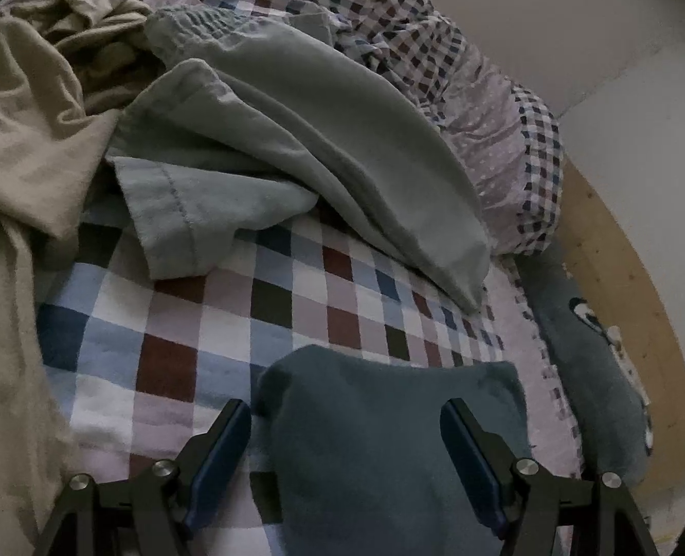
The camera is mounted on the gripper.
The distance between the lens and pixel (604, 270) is 31.6 inches.
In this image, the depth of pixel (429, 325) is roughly 10.6 inches.
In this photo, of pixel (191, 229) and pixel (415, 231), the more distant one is pixel (415, 231).
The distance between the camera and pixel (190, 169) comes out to 5.2 inches.
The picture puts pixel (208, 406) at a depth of 4.4 inches.
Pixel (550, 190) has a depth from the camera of 24.1 inches.
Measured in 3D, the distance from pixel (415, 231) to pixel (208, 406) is 8.7 inches.
